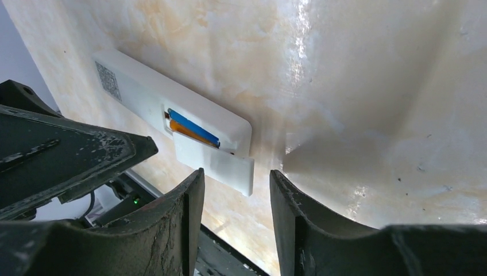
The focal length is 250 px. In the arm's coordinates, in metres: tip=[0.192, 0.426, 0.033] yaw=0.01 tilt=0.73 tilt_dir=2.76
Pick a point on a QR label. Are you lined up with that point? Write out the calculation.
QR label: pixel (107, 76)
Where the gripper would land, going straight down: (237, 173)
Offset right in the image ≈ -0.130 m
Offset up in the image ≈ 0.031 m
Image right, in the arm's axes = (cos(yaw), sin(yaw)) = (cos(0.01), sin(0.01)) = (1.000, 0.010)
Image up, in the arm's axes = (-sin(yaw), cos(yaw)) = (-0.010, 1.000)
Move = offset right * image right + offset up * image up = -0.130 * (1.000, 0.010) + 0.031 * (-0.010, 1.000) = (-0.130, 0.030) m
Goal = tip + move = (0.192, 0.426) + (-0.130, 0.030) = (0.062, 0.456) m
Length of the move = sqrt((-0.130)^2 + 0.030^2) = 0.133 m
Lined up (within 0.02 m)? 0.133 >= 0.02, so no
